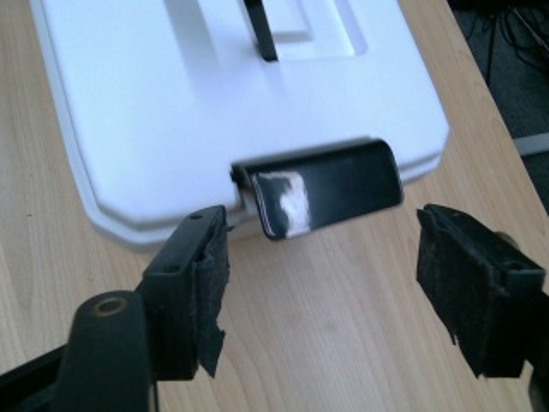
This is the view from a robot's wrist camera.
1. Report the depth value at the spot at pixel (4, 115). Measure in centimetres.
27.5
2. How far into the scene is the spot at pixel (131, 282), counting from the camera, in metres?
0.264
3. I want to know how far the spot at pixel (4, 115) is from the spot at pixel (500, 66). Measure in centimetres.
160.0
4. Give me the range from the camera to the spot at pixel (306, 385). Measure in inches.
10.9
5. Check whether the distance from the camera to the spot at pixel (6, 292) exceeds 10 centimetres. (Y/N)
Y.
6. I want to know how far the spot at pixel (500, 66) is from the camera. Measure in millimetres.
1379
